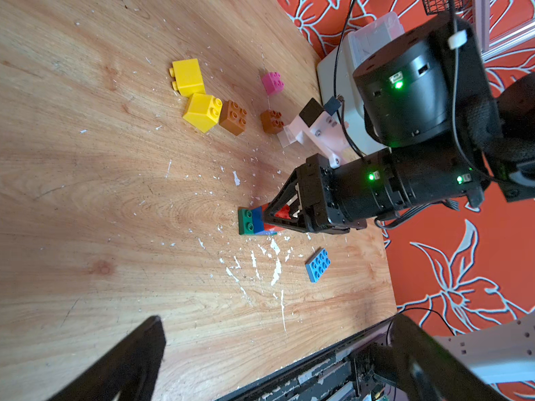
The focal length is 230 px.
If the image were wrongly displayed as its mirror image, which way would one look from the blue brick @ (318, 263) to find the yellow brick @ (202, 111), right or left?
A) left
B) right
Answer:
B)
Seen from the camera, in which direction would pushing the blue brick @ (318, 263) sideways first bring it nearer to the yellow brick @ (202, 111): left or right?
A) right
B) left
Answer:
B)
